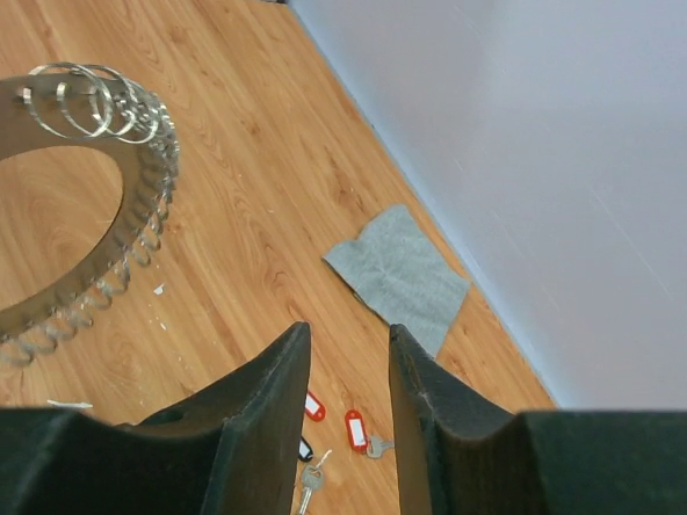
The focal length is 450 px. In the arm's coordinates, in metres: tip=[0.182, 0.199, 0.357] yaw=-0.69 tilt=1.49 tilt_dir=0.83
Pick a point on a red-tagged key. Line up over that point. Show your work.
Red-tagged key: pixel (354, 422)
Where the gripper would land: (146, 489)
Gap right in the picture: about 0.205 m
Gap up in the picture: about 0.090 m
Picture right, in the arm's axes = (cos(yaw), sin(yaw)) = (cos(-0.69), sin(-0.69)) = (0.771, -0.637)
Picture up, in the arm's axes = (-sin(yaw), cos(yaw)) = (0.637, 0.771)
Move = gap right * picture right + gap up * picture up = 0.205 * (0.771, -0.637) + 0.090 * (0.637, 0.771) = (0.215, -0.061) m
Target = tip + move = (0.182, 0.199) + (0.215, -0.061) = (0.397, 0.138) m
Length of the move = sqrt(0.215^2 + (-0.061)^2) = 0.223 m
Lined up before moving (within 0.02 m)? 0.223 >= 0.02, so no
